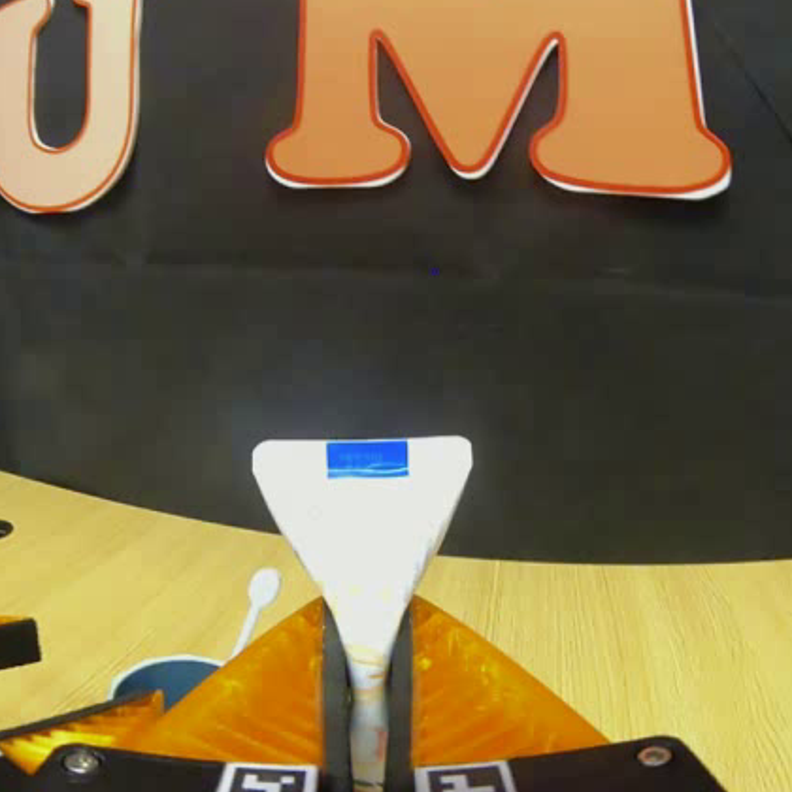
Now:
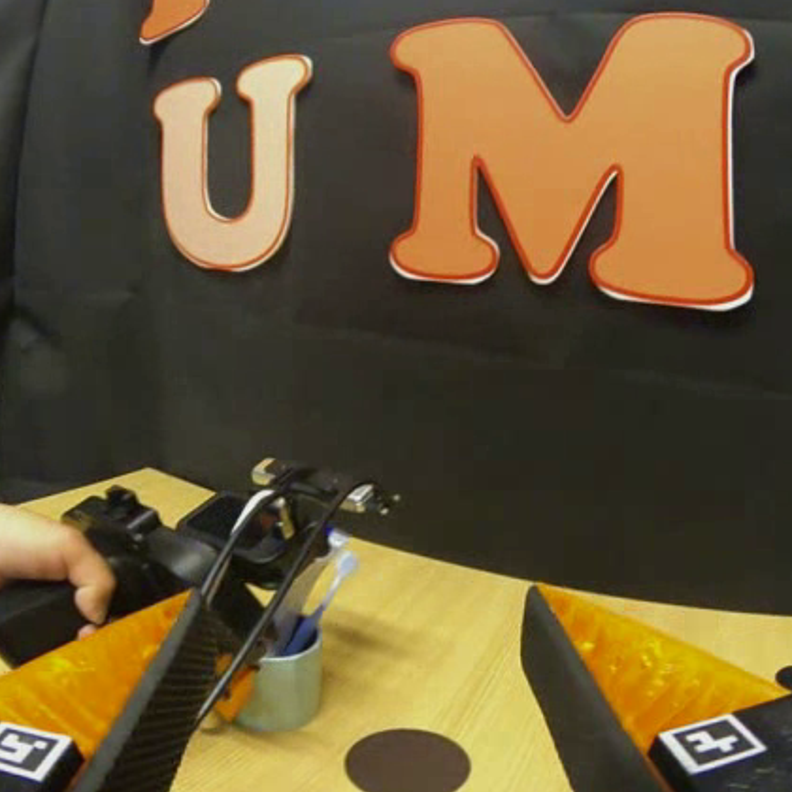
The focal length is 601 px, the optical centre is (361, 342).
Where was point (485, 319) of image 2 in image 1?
[397, 234]
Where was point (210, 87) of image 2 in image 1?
[41, 1]
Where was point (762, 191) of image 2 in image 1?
[729, 66]
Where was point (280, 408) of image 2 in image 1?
[146, 376]
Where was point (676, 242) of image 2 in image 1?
[635, 121]
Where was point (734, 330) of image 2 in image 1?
[709, 226]
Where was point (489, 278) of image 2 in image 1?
[399, 177]
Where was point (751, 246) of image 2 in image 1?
[724, 125]
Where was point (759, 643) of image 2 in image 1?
[762, 592]
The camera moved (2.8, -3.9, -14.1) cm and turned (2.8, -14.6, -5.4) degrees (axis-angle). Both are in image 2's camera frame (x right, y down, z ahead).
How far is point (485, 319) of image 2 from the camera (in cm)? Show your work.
Match in image 1: (397, 234)
Lens distortion: too large to triangulate
Depth ≈ 56.2 cm
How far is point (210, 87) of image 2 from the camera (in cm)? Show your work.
Match in image 1: (41, 1)
Lens distortion: too large to triangulate
Depth ≈ 71.6 cm
